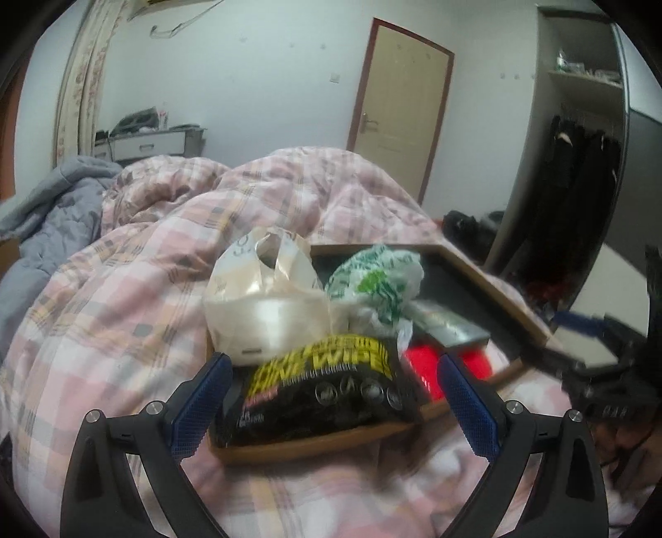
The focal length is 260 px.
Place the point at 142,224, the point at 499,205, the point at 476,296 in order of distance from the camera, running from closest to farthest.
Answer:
the point at 476,296 → the point at 142,224 → the point at 499,205

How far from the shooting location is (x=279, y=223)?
1.158 feet

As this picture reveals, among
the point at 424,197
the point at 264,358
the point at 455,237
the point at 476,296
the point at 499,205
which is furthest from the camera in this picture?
the point at 424,197

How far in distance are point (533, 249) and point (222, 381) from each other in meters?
1.32

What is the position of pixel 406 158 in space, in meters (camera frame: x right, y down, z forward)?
(0.638, -1.075, 2.003)

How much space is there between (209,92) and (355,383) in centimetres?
208.3

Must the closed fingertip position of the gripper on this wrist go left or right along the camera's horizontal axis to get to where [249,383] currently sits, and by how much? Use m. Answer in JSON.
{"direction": "left", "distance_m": 0.052}

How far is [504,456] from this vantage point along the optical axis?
4.5 centimetres

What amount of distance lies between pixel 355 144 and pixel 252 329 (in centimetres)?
204.1

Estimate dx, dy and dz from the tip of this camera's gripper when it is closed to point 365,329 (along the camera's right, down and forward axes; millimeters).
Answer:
(25, 2, 60)

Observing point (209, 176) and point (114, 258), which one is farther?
point (209, 176)

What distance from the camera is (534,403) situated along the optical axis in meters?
0.13

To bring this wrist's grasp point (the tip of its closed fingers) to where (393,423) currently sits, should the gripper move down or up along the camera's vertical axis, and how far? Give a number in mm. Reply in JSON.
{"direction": "down", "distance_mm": 45}

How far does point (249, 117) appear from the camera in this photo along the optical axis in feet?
5.04

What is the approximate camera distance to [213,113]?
4.705 feet

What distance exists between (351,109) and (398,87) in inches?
18.23

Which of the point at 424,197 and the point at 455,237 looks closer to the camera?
the point at 455,237

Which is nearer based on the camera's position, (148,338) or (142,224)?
(148,338)

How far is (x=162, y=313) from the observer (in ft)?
0.54

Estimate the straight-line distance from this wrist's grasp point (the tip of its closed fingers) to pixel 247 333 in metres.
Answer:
0.07

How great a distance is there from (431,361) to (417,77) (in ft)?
7.73

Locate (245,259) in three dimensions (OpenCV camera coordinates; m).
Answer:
(-0.065, -0.016, 0.182)

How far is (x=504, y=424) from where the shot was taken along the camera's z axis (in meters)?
0.06

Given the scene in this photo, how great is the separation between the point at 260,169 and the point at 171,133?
133.5 cm

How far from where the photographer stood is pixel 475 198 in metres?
1.65

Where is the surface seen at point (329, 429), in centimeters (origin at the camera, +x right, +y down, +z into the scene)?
(-0.2, 8.1, 12.3)

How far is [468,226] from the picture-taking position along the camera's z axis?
113.1 cm
